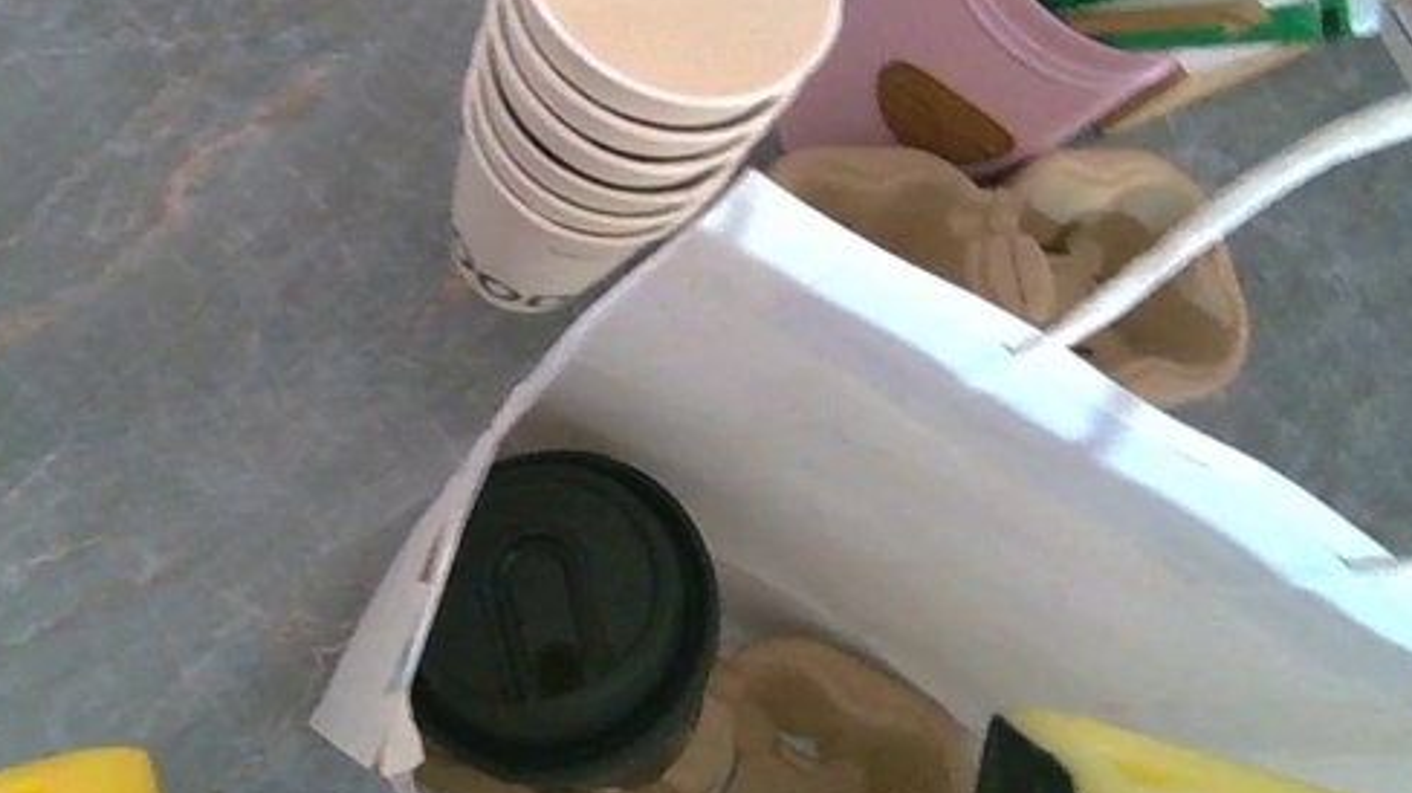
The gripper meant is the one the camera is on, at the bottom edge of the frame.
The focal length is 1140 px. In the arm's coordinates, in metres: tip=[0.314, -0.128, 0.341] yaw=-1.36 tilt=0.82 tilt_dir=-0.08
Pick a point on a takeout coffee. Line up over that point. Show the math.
Takeout coffee: at (565, 612)
Spot straight below the gripper: (296, 742)
Offset right in the image ≈ 0.056 m
Offset up in the image ≈ 0.033 m
Image right, in the arm's axes = (cos(yaw), sin(yaw)) = (cos(-1.36), sin(-1.36)) = (0.209, -0.978)
Image up, in the arm's axes = (-sin(yaw), cos(yaw)) = (0.978, 0.209)
Move = offset right · image right + offset up · image up = 0.056 · (0.209, -0.978) + 0.033 · (0.978, 0.209) = (0.044, -0.048) m
Goal = tip + move = (0.314, -0.128) + (0.044, -0.048) = (0.358, -0.176) m
Length of the move = √(0.044² + (-0.048)²) = 0.065 m
Lined up to begin with (within 0.02 m)? 0.065 ≥ 0.02, so no
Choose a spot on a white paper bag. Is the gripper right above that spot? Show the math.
White paper bag: at (941, 493)
Spot straight below the gripper: (296, 742)
Offset right in the image ≈ 0.129 m
Offset up in the image ≈ 0.055 m
Image right, in the arm's axes = (cos(yaw), sin(yaw)) = (cos(-1.36), sin(-1.36)) = (0.209, -0.978)
Image up, in the arm's axes = (-sin(yaw), cos(yaw)) = (0.978, 0.209)
Move = offset right · image right + offset up · image up = 0.129 · (0.209, -0.978) + 0.055 · (0.978, 0.209) = (0.081, -0.115) m
Goal = tip + move = (0.314, -0.128) + (0.081, -0.115) = (0.395, -0.243) m
Length of the move = √(0.081² + (-0.115)²) = 0.141 m
Lined up (within 0.02 m)? 0.141 ≥ 0.02, so no
